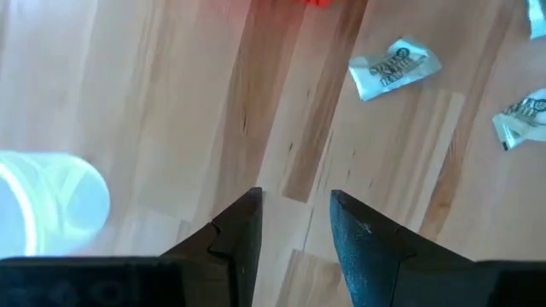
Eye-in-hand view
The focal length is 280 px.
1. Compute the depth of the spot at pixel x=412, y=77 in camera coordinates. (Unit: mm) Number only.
198
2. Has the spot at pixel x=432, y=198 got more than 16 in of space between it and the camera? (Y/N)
N
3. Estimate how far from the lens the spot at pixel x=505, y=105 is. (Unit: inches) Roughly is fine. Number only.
8
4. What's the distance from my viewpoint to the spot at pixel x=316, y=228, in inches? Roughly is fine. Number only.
9
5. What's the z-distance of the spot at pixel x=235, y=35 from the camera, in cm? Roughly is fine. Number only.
22
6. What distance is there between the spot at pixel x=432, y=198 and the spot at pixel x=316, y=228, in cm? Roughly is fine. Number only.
9
